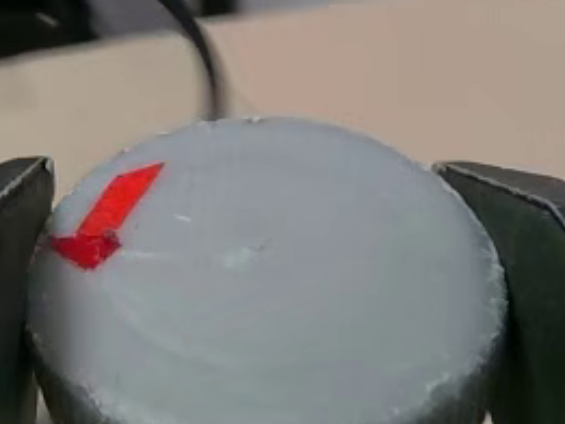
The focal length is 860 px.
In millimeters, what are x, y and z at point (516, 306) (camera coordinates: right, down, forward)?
(23, 9, 89)

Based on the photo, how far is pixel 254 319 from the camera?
0.080m

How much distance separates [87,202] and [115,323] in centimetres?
1.9

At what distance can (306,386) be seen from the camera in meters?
0.075

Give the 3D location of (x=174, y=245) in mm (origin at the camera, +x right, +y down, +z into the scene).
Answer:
(-11, 3, 87)

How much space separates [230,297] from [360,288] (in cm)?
1.2

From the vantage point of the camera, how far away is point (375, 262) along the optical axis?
0.086 m

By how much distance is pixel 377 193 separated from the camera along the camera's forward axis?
94 millimetres

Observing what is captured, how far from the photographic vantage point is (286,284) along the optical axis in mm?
83

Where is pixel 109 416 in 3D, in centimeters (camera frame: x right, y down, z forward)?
(-1.5, 1.7, 7.4)

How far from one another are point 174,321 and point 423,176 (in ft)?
0.113

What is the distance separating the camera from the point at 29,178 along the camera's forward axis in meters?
0.088

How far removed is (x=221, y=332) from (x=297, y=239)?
1.4 cm

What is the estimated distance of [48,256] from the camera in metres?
0.087

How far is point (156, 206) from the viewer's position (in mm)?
92

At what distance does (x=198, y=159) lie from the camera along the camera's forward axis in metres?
0.099

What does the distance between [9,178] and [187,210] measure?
0.019m
